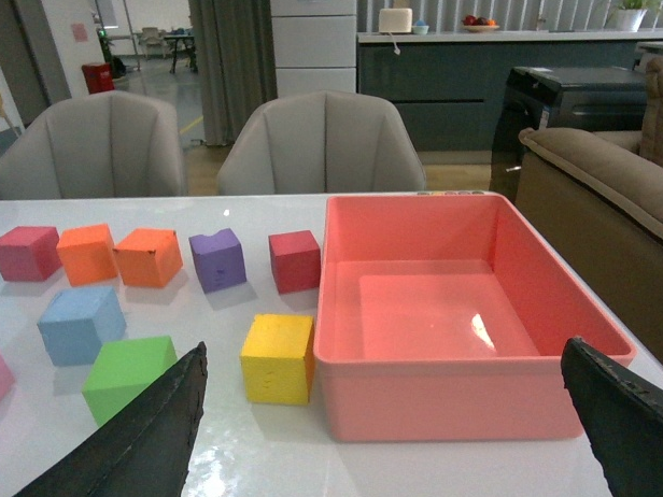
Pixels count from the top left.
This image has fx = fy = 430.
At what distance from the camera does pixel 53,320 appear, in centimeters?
approximately 43.0 cm
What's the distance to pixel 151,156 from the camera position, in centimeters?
approximately 105.7 cm
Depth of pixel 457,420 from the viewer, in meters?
approximately 0.353 m
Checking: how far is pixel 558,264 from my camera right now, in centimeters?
approximately 42.9 cm
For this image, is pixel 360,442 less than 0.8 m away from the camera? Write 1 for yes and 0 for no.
1
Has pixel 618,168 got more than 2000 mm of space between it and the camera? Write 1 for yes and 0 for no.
0
